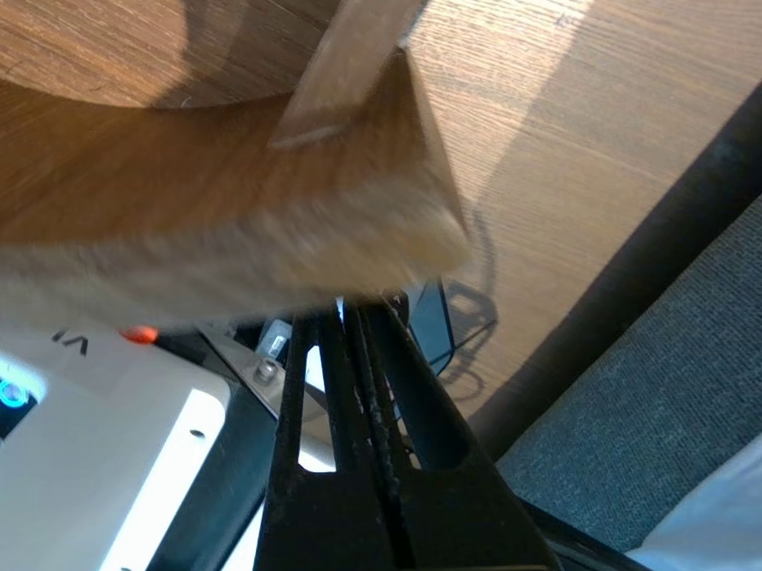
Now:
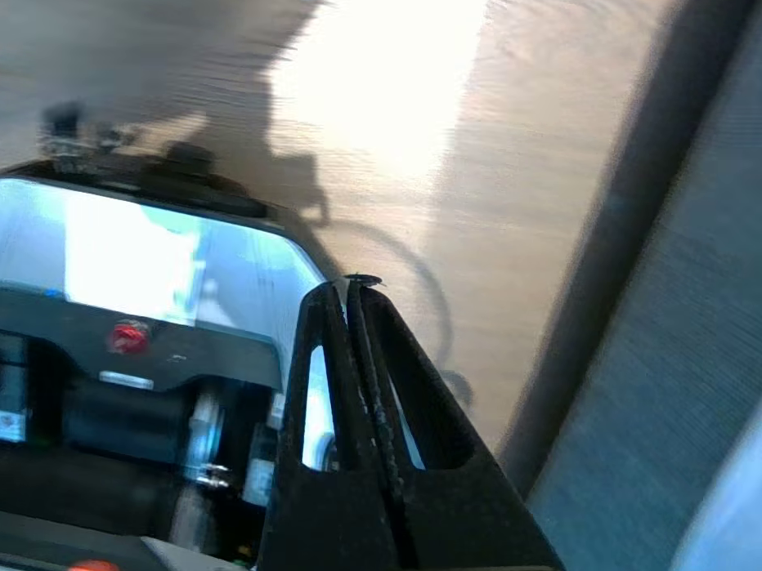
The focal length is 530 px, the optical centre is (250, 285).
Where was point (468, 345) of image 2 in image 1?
[507, 271]
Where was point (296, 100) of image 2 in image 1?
out of view
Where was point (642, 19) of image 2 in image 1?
out of view
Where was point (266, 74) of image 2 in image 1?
out of view
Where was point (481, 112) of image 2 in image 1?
[620, 14]
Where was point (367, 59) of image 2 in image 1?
out of view
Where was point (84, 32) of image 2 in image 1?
out of view
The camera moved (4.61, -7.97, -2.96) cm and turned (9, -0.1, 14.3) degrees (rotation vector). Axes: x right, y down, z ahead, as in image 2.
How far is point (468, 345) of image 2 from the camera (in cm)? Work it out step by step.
In image 1: (507, 271)
Lens distortion: small
Corrected for the turn = (507, 271) rotated by (-9, 0.1, -14.3) degrees = (507, 290)
Parallax in y = 290 − 345 = -55 px
Pixels from centre = 290 − 285 = 5 px
Depth = (focal length × move down − pixels from centre × move ahead) / parallax = (530 × (-7.97) − 5 × (-2.96)) / (-55) = (-4224.1 − (-14.8)) / (-55) = -4209.3 / (-55) = 76.5 cm
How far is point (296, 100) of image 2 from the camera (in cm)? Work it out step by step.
In image 1: out of view, so can't triangulate
Depth ≈ 65.4 cm
